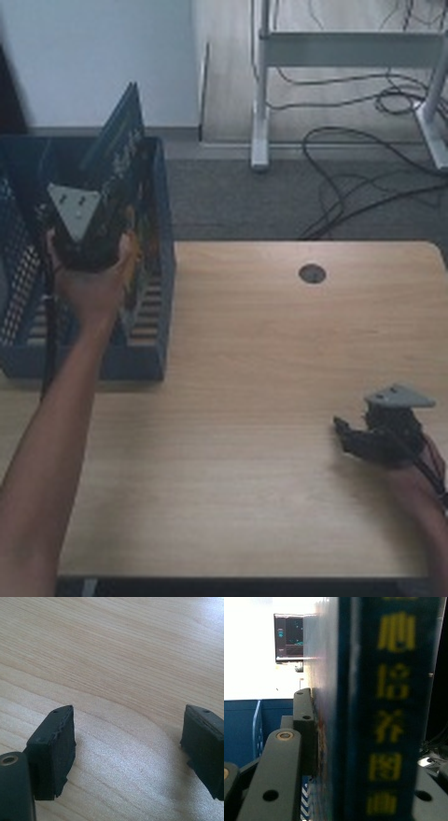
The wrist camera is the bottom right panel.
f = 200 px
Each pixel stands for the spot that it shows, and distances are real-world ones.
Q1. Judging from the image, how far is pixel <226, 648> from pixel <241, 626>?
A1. Around 0.19 m

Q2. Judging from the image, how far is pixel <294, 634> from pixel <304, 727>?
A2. Around 1.64 m

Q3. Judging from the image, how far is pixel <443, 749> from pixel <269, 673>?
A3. Around 1.46 m

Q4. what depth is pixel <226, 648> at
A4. Around 1.36 m

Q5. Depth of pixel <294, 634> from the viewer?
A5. Around 1.59 m

